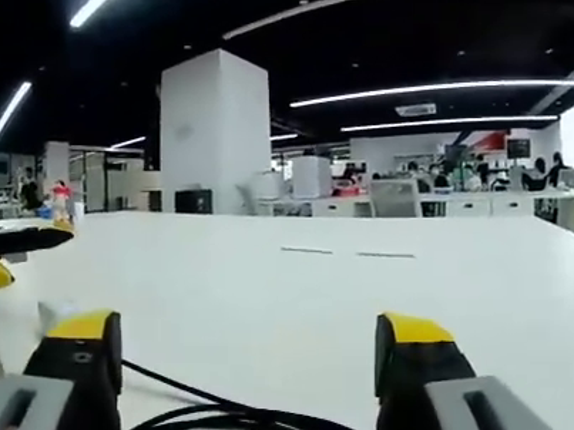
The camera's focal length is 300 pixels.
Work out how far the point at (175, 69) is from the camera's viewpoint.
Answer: 3.47 m
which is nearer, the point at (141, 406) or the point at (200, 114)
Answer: the point at (141, 406)
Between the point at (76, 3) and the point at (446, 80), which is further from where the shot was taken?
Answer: the point at (446, 80)
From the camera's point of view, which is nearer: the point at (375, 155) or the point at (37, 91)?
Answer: the point at (37, 91)
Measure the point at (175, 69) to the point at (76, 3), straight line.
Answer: 1.76 m
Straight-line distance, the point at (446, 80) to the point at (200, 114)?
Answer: 3.97 m
